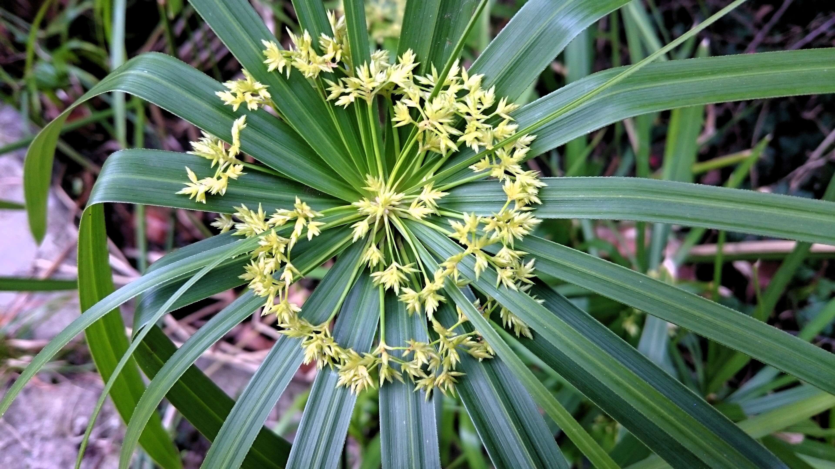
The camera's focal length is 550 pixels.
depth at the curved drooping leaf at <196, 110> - 147 mm
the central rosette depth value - 153 mm
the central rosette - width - 103 mm
